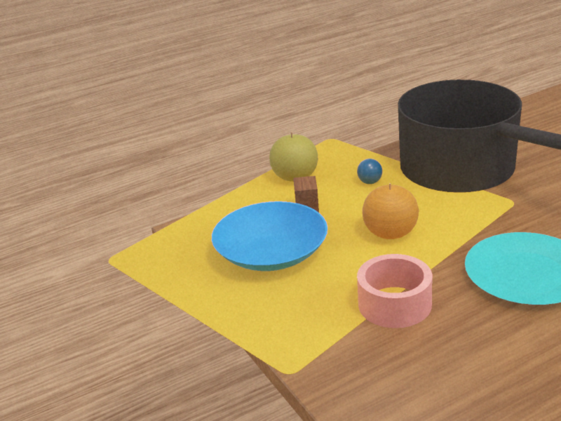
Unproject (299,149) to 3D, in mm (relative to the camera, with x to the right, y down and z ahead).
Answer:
(31, -102, 1322)

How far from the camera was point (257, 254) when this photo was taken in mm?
1181

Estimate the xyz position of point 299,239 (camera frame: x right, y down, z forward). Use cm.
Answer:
(2.9, 4.4, 120.2)

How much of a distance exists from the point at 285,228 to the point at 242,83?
7.457 feet

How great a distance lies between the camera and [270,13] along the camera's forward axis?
422.2 cm

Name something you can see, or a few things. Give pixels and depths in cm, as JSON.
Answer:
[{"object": "bowl", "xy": [269, 235], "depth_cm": 122.1}, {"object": "plate", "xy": [517, 267], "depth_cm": 109.9}]

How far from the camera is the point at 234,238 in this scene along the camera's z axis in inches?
47.40

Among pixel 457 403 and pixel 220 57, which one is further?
pixel 220 57

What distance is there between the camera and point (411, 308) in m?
1.00

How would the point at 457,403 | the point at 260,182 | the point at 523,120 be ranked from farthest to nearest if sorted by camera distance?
the point at 523,120 > the point at 260,182 > the point at 457,403

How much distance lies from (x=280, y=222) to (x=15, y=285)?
50.73 inches

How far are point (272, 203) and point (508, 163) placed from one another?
394 millimetres

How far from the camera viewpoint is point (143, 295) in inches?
85.25

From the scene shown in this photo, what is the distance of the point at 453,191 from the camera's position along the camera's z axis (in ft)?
4.23

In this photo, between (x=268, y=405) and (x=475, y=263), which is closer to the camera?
(x=475, y=263)

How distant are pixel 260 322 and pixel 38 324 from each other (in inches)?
48.10

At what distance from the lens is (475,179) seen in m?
1.28

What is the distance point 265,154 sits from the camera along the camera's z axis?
9.262 feet
